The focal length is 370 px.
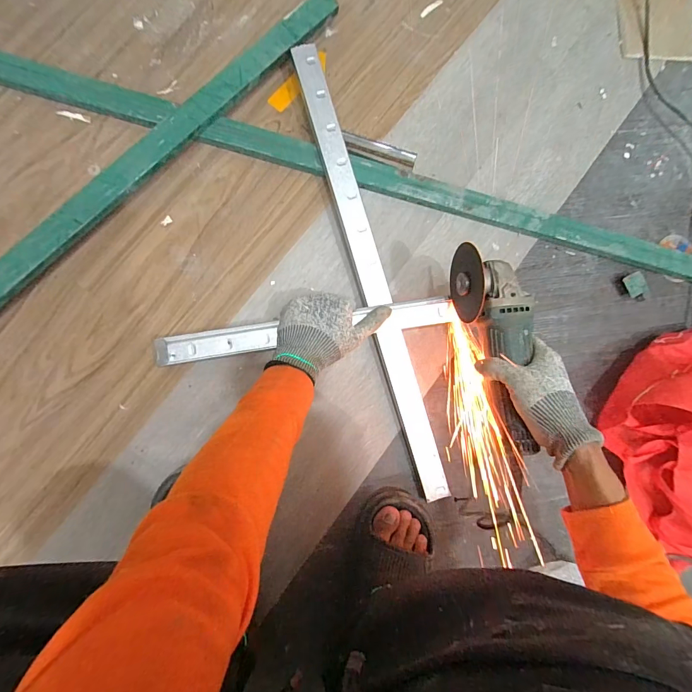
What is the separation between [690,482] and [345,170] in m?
0.712

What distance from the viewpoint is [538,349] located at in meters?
0.460

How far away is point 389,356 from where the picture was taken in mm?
546

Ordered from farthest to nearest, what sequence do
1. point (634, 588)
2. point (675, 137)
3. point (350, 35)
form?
point (675, 137) > point (350, 35) > point (634, 588)

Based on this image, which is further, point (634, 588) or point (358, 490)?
point (358, 490)

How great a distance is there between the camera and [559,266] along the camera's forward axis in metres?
0.626

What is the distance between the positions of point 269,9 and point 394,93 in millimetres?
233

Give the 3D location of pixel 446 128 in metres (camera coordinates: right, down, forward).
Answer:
(0.166, -0.361, 0.608)

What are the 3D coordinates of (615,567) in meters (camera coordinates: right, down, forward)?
(0.267, 0.219, 0.361)

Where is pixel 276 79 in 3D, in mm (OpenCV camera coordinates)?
(-108, -416, 572)

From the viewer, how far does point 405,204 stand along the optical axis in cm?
59.5

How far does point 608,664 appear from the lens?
166mm

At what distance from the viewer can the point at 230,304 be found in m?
0.544

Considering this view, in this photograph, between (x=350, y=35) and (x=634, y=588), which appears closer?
(x=634, y=588)

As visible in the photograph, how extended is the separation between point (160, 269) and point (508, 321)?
0.483 meters

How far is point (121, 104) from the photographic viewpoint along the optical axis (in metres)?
0.525

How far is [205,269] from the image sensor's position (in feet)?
1.777

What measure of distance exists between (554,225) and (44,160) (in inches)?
30.77

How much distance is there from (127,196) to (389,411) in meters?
0.486

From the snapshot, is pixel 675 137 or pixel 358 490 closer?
pixel 358 490

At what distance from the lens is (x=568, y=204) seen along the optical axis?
2.086 feet

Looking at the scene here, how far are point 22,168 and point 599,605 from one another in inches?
30.75

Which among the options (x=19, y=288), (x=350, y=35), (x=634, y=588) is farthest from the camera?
(x=350, y=35)
